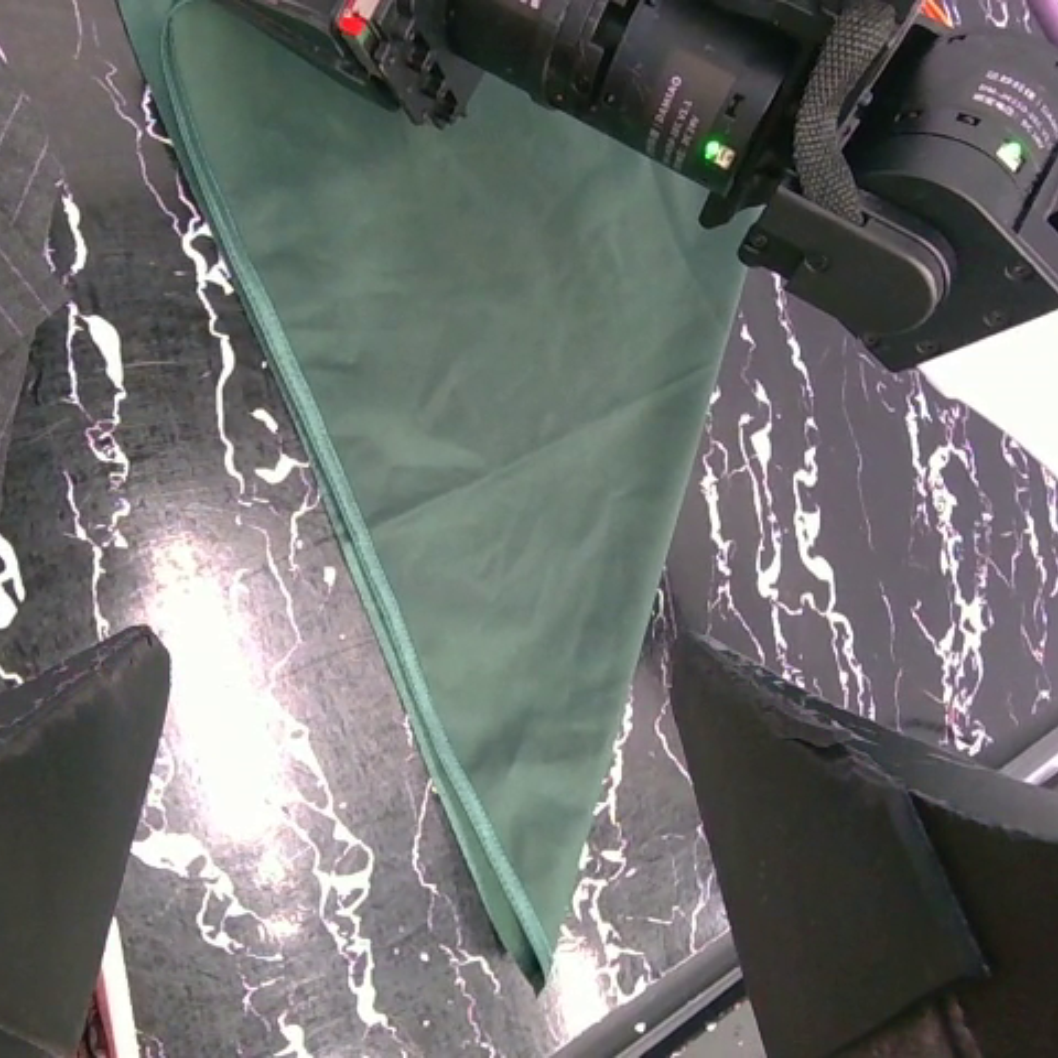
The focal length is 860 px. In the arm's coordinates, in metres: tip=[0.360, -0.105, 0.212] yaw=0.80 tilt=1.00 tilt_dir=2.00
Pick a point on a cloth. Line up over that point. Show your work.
Cloth: at (492, 298)
Spot straight below the gripper: (165, 603)
Offset right in the image ≈ 0.141 m
Offset up in the image ≈ 0.139 m
Image right, in the arm's axes = (cos(yaw), sin(yaw)) = (cos(0.80), sin(0.80)) = (0.697, 0.717)
Image up, in the arm's axes = (-sin(yaw), cos(yaw)) = (-0.717, 0.697)
Move = offset right × image right + offset up × image up = 0.141 × (0.697, 0.717) + 0.139 × (-0.717, 0.697) = (-0.001, 0.198) m
Target = tip + move = (0.360, -0.105) + (-0.001, 0.198) = (0.359, 0.093) m
Distance to move = √((-0.001)² + 0.198²) = 0.198 m
Lined up before the move (within 0.02 m)? 0.198 ≥ 0.02, so no
